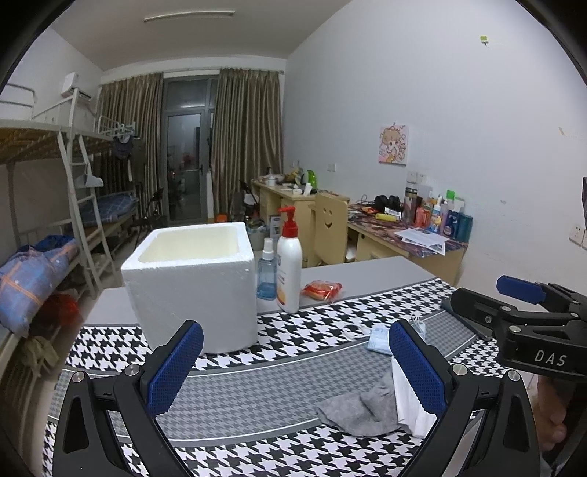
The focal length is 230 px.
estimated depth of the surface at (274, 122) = 3318 millimeters
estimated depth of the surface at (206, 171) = 3382 millimeters
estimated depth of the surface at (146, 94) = 2286 millimeters
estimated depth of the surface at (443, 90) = 879 millimeters
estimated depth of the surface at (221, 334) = 296 millimeters
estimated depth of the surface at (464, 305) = 116 millimeters
